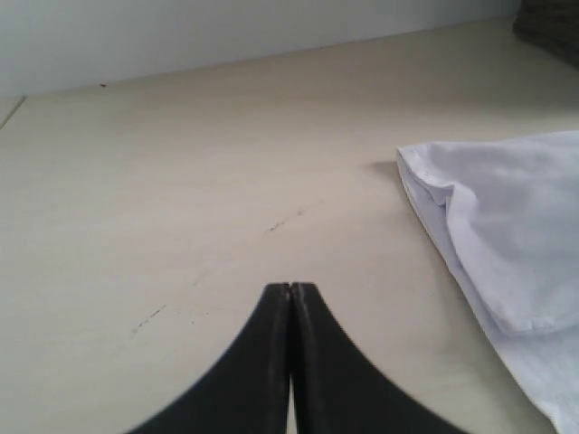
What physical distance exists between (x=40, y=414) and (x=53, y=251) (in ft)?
0.50

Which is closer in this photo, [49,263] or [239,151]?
[49,263]

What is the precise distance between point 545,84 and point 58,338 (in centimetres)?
54.5

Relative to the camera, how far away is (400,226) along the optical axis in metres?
0.36

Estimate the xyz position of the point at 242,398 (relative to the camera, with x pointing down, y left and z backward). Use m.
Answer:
(0.030, 0.007, -0.067)

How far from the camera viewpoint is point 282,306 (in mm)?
100

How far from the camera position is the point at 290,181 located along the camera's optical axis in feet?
1.39

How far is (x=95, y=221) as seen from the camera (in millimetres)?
411

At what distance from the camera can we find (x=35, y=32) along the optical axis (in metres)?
0.61

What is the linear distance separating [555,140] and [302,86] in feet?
0.97

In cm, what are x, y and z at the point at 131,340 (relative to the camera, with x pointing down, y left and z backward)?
(9.7, 10.6, -30.4)

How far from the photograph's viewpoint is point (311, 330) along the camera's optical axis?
90 mm

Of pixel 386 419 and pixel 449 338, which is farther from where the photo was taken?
pixel 449 338

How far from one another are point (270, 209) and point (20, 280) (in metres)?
0.21

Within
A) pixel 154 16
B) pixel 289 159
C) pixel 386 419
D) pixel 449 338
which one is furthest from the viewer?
pixel 154 16

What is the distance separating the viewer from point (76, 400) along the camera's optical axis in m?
0.27

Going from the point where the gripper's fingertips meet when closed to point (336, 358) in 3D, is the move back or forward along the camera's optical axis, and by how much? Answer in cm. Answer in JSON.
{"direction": "back", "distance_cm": 4.0}

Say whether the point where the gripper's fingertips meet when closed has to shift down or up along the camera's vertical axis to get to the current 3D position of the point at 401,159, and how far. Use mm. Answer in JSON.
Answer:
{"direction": "up", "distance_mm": 68}

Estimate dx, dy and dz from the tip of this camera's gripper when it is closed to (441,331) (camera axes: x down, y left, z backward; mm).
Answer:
(52, -95, -162)

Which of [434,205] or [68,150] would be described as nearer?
[434,205]

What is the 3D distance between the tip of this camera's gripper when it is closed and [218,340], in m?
0.19

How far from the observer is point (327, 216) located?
378 millimetres

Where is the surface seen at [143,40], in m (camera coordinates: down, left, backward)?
(-0.221, 0.204, -0.632)

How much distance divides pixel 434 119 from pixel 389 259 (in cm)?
21.3

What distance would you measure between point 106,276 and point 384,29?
536 millimetres

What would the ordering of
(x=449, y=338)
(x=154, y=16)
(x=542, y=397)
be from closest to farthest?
(x=542, y=397) < (x=449, y=338) < (x=154, y=16)

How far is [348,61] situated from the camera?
630 millimetres
